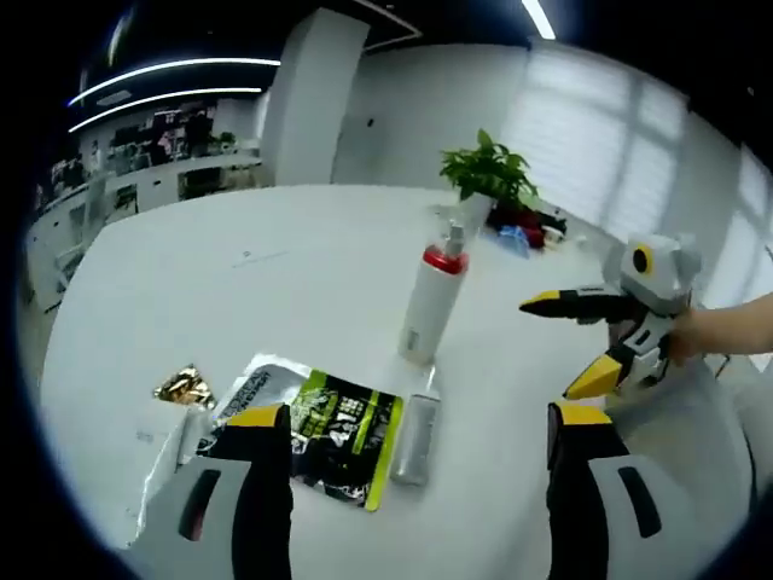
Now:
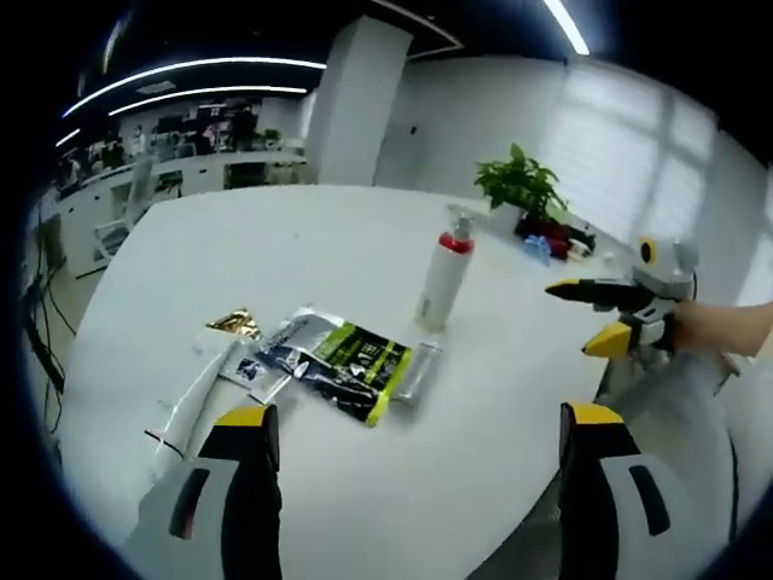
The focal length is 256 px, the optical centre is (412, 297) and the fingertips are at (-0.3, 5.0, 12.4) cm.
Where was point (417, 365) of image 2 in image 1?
[413, 424]
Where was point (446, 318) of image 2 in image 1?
[435, 349]
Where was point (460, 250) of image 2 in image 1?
[453, 270]
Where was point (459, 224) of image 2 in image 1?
[451, 235]
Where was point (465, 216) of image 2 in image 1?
[457, 224]
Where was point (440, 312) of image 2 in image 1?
[429, 344]
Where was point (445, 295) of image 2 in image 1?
[434, 324]
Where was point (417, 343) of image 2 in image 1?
[408, 394]
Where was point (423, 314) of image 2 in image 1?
[409, 348]
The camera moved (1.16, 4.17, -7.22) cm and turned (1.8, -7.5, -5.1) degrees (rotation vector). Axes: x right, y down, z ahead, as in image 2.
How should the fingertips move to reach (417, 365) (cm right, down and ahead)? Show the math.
Match in image 1: (413, 424)
Lens distortion: too large to triangulate
Depth ≈ 25.2 cm
Right of the camera = (x - centre x) × depth / focal length = (417 - 412) × 25.2 / 256 = 0.5 cm
Down from the camera = (y - centre y) × depth / focal length = (365 - 297) × 25.2 / 256 = 6.7 cm
From the fingertips = (right, down, depth) - fingertips = (0.5, 6.7, 25.2) - (-0.3, 5.0, 12.4) = (0.8, 1.7, 12.8) cm
Is that point where the fingertips would close? no
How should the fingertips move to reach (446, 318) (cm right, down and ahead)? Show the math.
Match in image 1: (435, 349)
Lens distortion: small
Without the rotation = (435, 349) rotated by (-1.8, 7.5, 5.1) degrees = (464, 362)
Parallax in y = 362 - 318 = 44 px
Pixels from centre = 362 - 297 = 65 px
Depth = (focal length × move down - pixels from centre × move ahead) / parallax = (256 × 4.17 - 65 × (-7.22)) / 44 = (1067.52 - (-469.3)) / 44 = 1536.82 / 44 = 34.9 cm
Right of the camera = (x - centre x) × depth / focal length = (446 - 412) × 34.9 / 256 = 4.6 cm
Down from the camera = (y - centre y) × depth / focal length = (318 - 297) × 34.9 / 256 = 2.9 cm
From the fingertips = (right, down, depth) - fingertips = (4.6, 2.9, 34.9) - (-0.3, 5.0, 12.4) = (4.9, -2.1, 22.5) cm
Is that point where the fingertips would close? no
